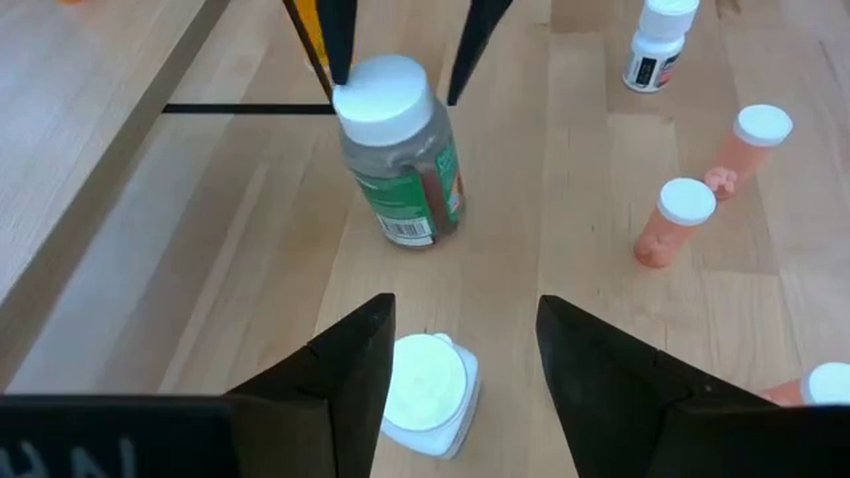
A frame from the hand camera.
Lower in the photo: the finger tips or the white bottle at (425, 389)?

the white bottle at (425, 389)

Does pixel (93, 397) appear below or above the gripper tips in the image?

below

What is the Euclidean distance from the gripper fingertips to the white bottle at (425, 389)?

around 0.080 meters

